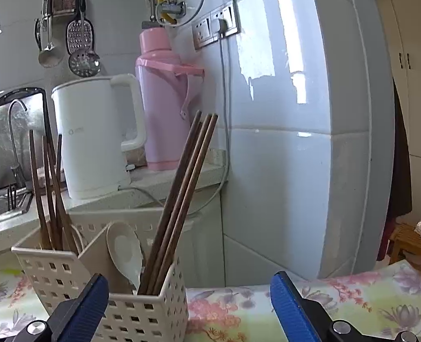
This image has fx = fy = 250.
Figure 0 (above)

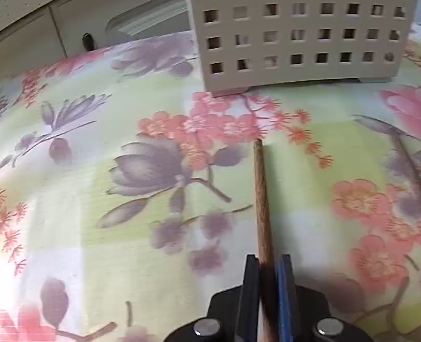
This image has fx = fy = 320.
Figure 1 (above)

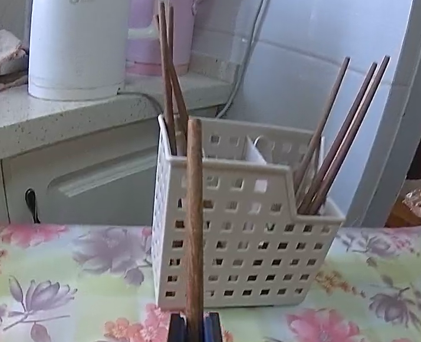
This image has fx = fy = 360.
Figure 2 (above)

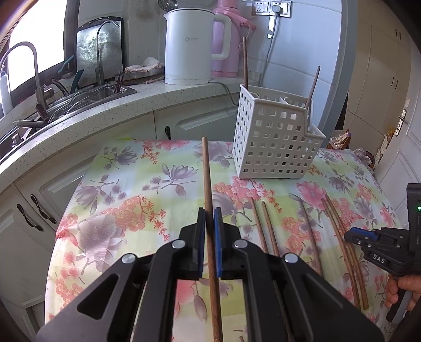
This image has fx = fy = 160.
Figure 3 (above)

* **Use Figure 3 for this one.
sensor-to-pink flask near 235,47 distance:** 50 cm
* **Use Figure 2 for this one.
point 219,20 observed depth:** 70 cm
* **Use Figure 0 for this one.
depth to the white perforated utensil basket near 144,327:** 18 cm
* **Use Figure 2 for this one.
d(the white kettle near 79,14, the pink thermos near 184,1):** 26 cm
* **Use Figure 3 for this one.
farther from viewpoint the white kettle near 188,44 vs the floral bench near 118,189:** The white kettle
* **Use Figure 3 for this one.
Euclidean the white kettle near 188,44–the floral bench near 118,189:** 41 cm
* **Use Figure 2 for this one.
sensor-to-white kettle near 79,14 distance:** 43 cm
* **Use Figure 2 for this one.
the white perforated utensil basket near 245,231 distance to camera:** 27 cm
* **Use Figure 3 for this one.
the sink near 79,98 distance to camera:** 46 cm
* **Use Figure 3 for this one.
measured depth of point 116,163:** 30 cm
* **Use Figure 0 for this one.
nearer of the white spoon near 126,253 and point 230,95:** The white spoon near 126,253
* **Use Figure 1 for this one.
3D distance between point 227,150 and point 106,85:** 13 cm
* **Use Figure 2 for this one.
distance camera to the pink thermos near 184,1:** 64 cm
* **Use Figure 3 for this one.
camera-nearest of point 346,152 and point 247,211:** Point 247,211
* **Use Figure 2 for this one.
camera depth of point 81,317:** 27 cm
